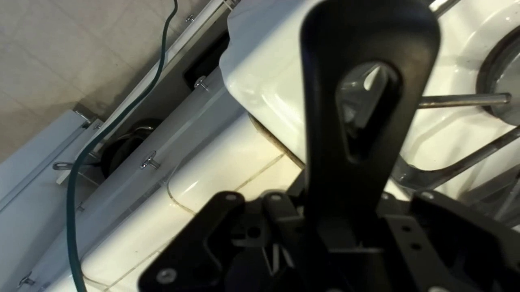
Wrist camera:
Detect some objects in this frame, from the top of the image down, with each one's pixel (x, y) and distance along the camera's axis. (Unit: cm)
1. white gas stove: [261, 67]; 20.3 cm
2. white cabinet door: [205, 113]; 42.0 cm
3. white cabinet door: [32, 203]; 82.6 cm

